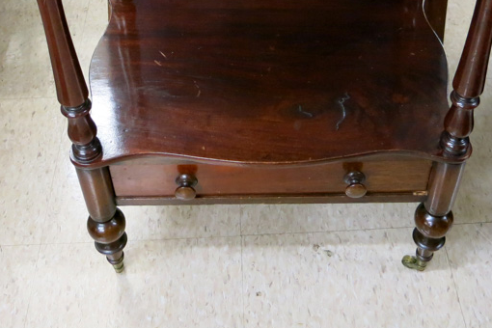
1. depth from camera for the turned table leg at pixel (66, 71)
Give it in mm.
1331 mm
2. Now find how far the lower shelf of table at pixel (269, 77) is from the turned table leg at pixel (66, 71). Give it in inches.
13 in
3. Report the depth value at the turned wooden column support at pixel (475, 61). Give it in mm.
1332 mm
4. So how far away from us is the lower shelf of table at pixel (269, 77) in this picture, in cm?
152 cm
